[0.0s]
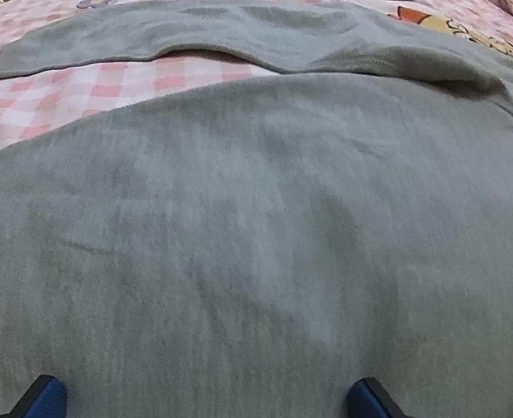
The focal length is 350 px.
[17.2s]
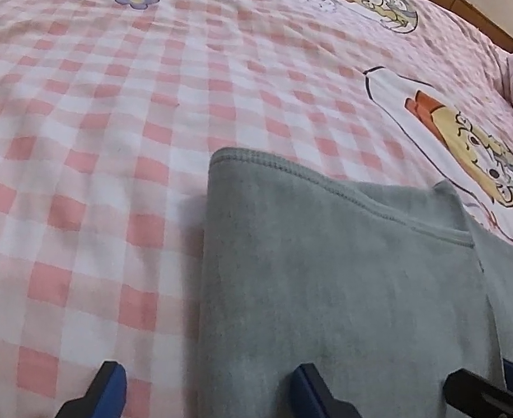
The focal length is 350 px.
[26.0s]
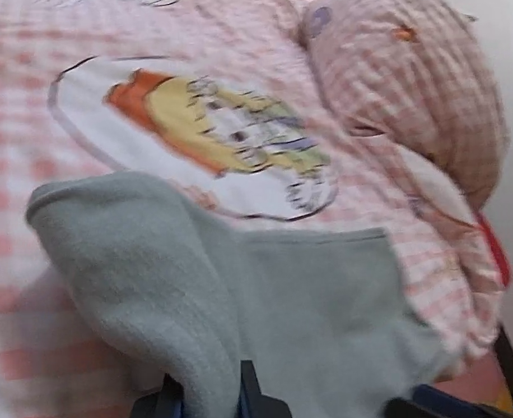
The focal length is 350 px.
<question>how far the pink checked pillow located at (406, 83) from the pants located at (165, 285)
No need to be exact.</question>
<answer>595 millimetres</answer>
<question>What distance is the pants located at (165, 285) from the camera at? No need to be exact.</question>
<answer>105 millimetres</answer>
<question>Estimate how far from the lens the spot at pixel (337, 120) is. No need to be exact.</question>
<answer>577 millimetres</answer>
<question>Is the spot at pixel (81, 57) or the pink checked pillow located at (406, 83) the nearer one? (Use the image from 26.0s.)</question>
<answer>the spot at pixel (81, 57)</answer>
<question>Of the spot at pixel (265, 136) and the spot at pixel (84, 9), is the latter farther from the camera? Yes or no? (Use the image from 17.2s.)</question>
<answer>yes</answer>
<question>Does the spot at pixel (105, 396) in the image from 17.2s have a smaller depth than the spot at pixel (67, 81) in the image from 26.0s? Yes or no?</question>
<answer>yes</answer>
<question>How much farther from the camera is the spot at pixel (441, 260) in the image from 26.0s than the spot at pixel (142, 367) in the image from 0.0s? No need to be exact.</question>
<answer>361 millimetres</answer>
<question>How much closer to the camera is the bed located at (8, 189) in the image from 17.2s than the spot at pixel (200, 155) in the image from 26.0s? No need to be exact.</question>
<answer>186 millimetres</answer>
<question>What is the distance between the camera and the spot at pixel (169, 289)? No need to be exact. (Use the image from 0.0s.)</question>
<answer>104 millimetres</answer>
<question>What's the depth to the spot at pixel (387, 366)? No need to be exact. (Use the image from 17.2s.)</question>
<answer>129 millimetres</answer>
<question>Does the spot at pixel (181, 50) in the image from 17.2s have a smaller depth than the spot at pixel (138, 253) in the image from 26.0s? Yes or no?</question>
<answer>no</answer>
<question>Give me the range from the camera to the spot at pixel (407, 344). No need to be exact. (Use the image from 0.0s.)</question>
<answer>99 millimetres</answer>
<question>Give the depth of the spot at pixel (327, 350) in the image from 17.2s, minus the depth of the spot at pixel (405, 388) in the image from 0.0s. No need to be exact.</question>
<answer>30 millimetres</answer>
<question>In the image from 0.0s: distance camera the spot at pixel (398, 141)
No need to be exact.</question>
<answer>149 millimetres</answer>
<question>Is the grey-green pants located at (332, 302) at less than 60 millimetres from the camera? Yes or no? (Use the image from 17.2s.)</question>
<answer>no</answer>
